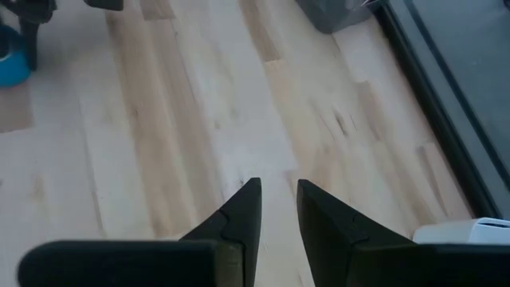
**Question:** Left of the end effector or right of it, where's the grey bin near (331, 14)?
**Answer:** Right.

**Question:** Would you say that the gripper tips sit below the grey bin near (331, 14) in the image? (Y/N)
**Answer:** Y.

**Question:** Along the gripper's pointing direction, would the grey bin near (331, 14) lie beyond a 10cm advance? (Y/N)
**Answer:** Y.

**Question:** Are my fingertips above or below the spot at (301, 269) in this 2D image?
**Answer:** Above.

